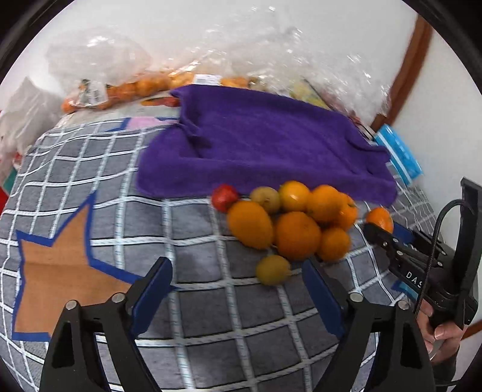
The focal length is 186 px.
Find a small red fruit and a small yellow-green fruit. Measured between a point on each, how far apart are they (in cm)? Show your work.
Small red fruit: at (224, 197), depth ≈ 15.4 cm
Small yellow-green fruit: at (272, 268), depth ≈ 12.7 cm
Gap in the image plane ≈ 6.4 cm
Depth gap = 15.4 - 12.7 = 2.7 cm
Distance = √(gap in the image plane² + depth gap²) = √(6.4² + 2.7²) = 6.9 cm
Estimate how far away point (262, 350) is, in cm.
10.0
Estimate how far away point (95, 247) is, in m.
0.12
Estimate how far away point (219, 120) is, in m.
0.25
